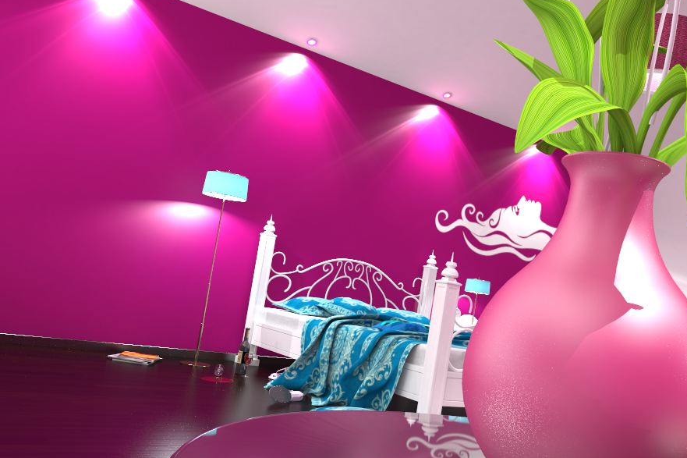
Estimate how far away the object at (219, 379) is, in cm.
421.0
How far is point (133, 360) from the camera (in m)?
4.505
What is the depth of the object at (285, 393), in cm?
382.8
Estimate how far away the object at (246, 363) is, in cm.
452.6
